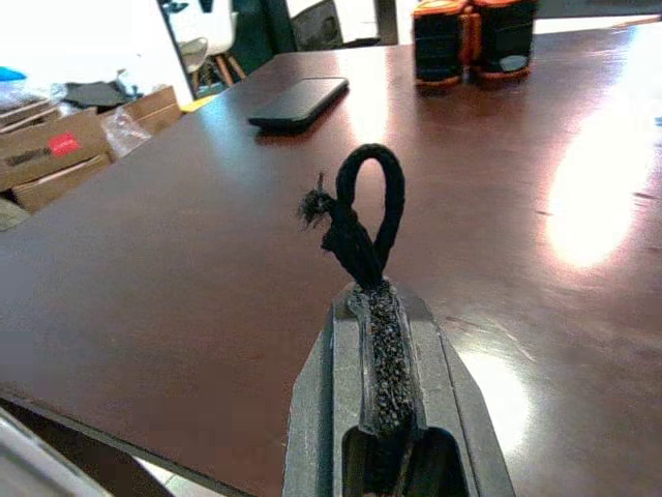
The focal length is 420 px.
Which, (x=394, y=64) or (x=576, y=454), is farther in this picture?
(x=394, y=64)

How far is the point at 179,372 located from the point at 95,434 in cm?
4.6

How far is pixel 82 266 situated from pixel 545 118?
41.3 cm

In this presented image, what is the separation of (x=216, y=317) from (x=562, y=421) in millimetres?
182

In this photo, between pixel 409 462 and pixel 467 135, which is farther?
pixel 467 135

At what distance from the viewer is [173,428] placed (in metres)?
0.199

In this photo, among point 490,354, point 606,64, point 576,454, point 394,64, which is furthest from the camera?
point 394,64

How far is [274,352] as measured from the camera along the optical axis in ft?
0.729

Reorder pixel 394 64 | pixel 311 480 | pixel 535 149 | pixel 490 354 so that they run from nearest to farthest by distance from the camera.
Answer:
pixel 311 480
pixel 490 354
pixel 535 149
pixel 394 64

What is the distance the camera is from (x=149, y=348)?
24.4 centimetres

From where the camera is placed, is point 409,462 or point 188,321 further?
point 188,321

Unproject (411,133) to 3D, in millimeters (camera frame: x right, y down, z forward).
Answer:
(80, -110, 410)

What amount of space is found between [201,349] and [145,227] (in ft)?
0.549

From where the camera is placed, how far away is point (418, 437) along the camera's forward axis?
68 millimetres

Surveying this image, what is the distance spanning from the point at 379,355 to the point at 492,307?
0.159 meters

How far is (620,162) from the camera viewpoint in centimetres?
30.6

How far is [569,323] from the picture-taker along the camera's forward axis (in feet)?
0.662

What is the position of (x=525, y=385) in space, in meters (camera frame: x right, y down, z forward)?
(0.084, 0.059, 0.180)

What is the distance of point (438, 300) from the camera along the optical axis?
0.229m

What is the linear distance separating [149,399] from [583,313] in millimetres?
219

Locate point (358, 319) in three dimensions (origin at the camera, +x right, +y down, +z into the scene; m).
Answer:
(0.006, 0.015, 0.088)

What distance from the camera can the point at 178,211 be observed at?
37.0 cm

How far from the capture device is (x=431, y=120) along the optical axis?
1.393 feet
